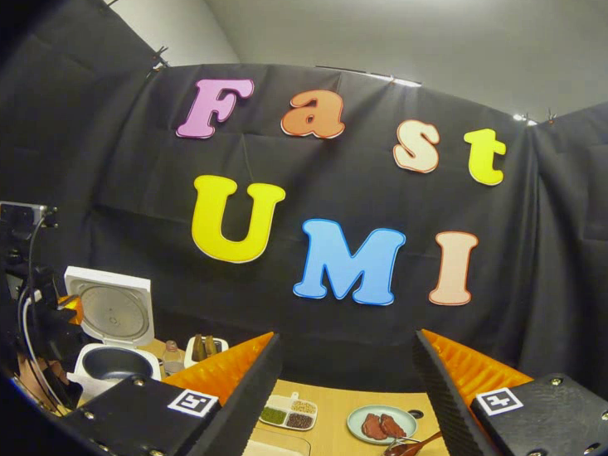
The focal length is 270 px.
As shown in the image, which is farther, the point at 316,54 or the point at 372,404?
the point at 316,54

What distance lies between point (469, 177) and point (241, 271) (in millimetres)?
947

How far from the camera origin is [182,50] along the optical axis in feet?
5.935

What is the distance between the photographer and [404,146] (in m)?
0.901

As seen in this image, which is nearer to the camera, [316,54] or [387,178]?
[387,178]

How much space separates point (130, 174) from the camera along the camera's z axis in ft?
2.980

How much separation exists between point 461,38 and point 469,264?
7.471ft

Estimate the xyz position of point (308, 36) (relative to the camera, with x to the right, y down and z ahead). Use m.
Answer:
(-0.058, -2.163, 2.029)

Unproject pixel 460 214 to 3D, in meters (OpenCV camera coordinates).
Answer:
(0.579, -0.057, 0.871)

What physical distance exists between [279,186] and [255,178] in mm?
93

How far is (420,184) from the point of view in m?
0.894

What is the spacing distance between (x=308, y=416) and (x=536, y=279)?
3.116 ft

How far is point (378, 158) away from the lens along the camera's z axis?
901 millimetres

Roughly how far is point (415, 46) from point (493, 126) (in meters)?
1.692

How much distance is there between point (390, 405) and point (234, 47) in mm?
3602

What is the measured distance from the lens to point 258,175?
891 mm

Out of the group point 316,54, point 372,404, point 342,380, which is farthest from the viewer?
point 316,54

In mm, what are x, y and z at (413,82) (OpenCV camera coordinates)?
(467, -757, 970)

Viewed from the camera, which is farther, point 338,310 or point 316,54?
point 316,54

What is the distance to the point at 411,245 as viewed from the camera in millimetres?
873

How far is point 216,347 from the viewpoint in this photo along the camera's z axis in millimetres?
702

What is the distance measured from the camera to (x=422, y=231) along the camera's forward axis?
875 millimetres

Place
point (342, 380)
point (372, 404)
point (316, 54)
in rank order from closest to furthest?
point (372, 404), point (342, 380), point (316, 54)
